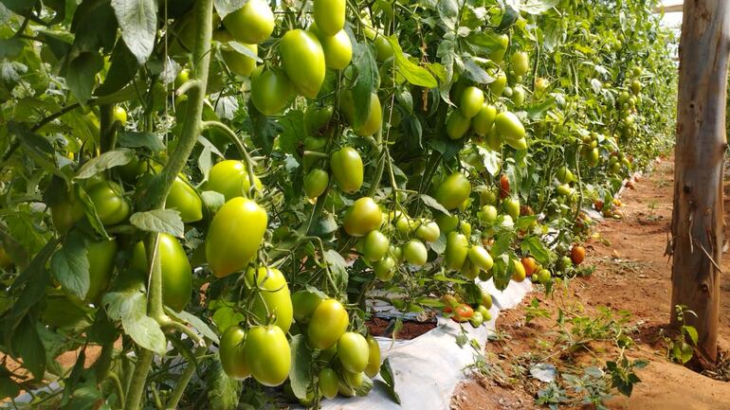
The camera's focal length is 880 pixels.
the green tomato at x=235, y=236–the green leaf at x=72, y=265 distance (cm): 14.4
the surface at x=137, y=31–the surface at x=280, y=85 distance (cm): 26.2
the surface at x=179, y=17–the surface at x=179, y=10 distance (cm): 0.8
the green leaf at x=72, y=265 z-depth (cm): 73.7
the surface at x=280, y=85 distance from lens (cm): 93.3
